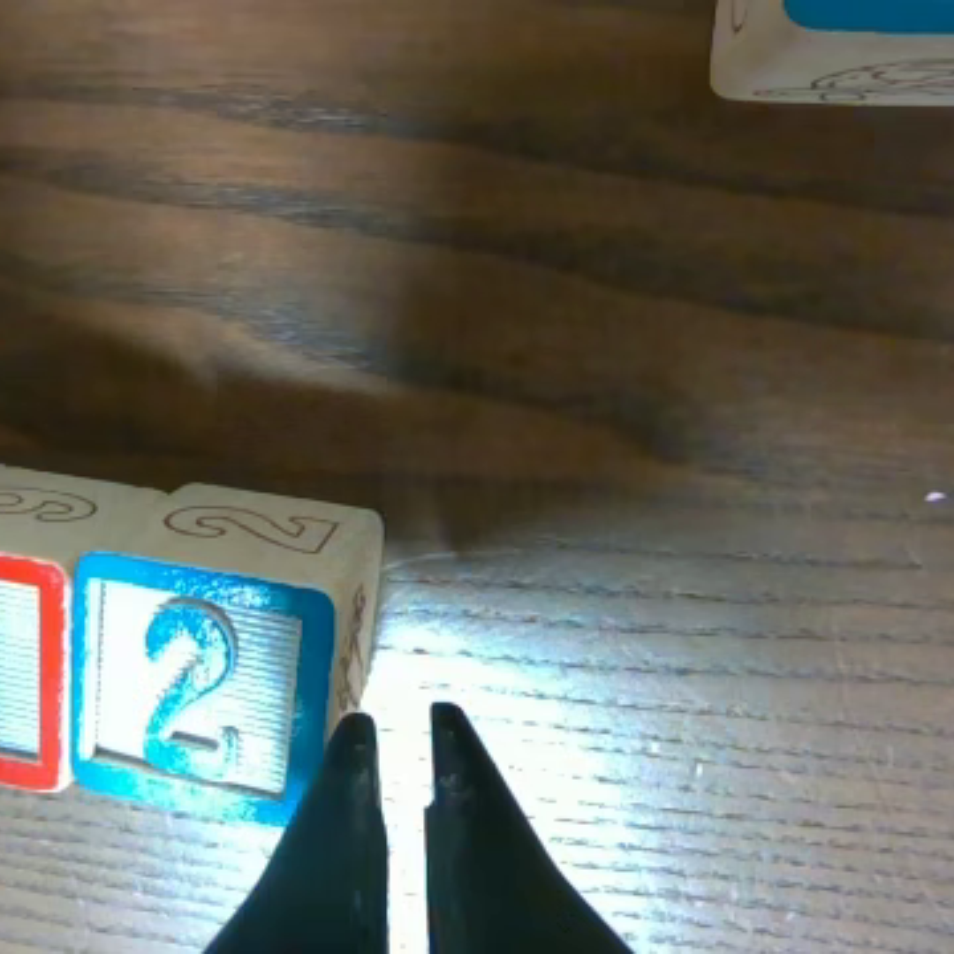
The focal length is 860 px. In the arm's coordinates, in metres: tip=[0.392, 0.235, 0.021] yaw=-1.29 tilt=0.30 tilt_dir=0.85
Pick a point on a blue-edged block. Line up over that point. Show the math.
Blue-edged block: pixel (117, 777)
Going straight down, the gripper lands at: (411, 684)
Offset right in the picture ≈ -0.029 m
Offset up in the picture ≈ -0.001 m
Picture right, in the arm's axes = (cos(yaw), sin(yaw)) = (cos(-1.29), sin(-1.29)) = (0.277, -0.961)
Picture up, in the arm's axes = (-sin(yaw), cos(yaw)) = (0.961, 0.277)
Move = offset right * picture right + offset up * picture up = -0.029 * (0.277, -0.961) + (-0.001) * (0.961, 0.277) = (-0.009, 0.028) m
New position = tip + move = (0.392, 0.235) + (-0.009, 0.028) = (0.383, 0.263) m
Distance to move = sqrt((-0.009)^2 + 0.028^2) = 0.029 m
Lined up to begin with (within 0.02 m)? 0.029 >= 0.02, so no
